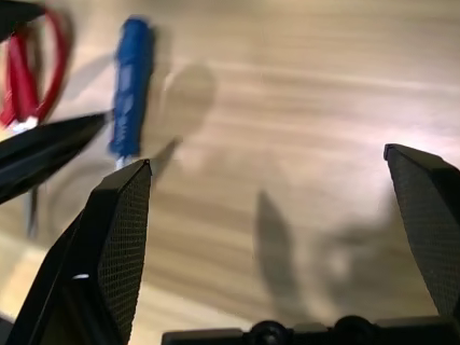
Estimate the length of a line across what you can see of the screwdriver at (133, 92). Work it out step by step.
True size ≈ 2.0 cm
Edges: (115, 91), (148, 94)
Apparent size = √((148 - 115)² + (94 - 91)²) = 33 px
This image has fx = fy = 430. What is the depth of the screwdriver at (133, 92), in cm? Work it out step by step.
Depth = focal length × true size / apparent size = 430 × 2.0 / 33 = 26.1 cm
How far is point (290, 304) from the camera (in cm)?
22.8
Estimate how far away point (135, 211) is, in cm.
11.1
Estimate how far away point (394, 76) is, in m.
0.221
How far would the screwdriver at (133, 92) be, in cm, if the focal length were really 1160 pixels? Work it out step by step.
Depth = focal length × true size / apparent size = 1160 × 2.0 / 33 = 70.3 cm
